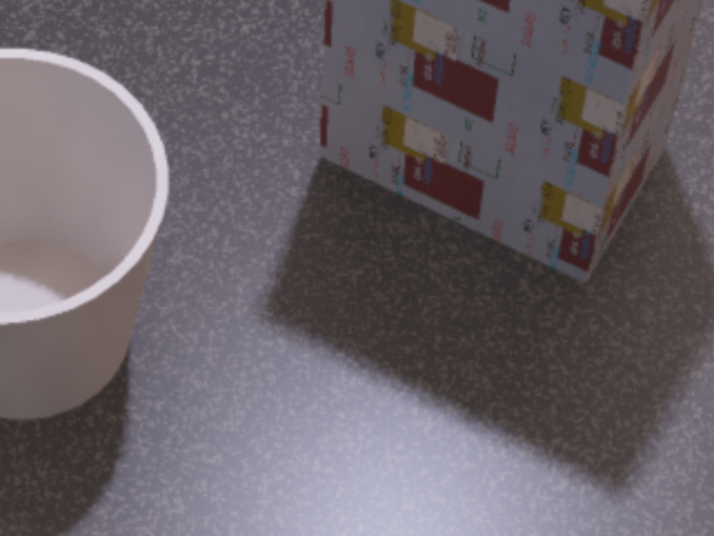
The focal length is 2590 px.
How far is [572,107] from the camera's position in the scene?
2.275 feet

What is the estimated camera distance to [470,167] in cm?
74.3

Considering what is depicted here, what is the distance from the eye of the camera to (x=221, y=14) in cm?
80.6

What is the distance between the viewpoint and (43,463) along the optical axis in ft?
2.38

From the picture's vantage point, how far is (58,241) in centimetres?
75.6

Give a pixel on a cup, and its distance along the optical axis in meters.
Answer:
(10, 223), 0.751 meters

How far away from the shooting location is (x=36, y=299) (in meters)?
0.75

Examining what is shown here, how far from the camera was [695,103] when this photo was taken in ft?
2.61

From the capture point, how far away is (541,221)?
746 millimetres
